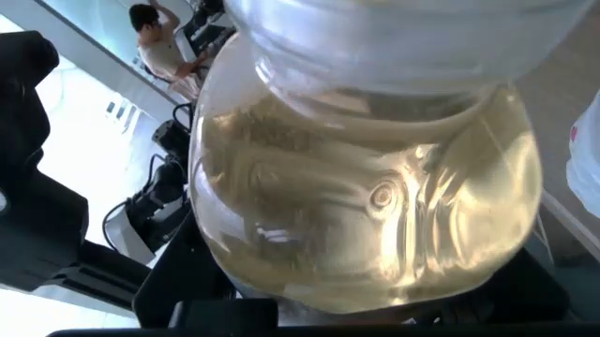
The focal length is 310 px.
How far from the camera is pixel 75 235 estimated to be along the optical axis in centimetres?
27.3

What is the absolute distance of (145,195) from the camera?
0.68 meters

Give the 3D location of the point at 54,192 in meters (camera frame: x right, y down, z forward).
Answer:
(-0.215, 0.023, 0.266)

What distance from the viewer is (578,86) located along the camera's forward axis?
50.6 centimetres

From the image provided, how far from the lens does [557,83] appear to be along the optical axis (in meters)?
0.53

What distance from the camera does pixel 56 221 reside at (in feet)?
0.86

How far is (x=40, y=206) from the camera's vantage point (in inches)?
10.05

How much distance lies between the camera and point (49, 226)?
0.848 feet

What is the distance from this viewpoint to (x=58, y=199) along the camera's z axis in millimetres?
266

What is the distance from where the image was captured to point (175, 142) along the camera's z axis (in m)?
0.63
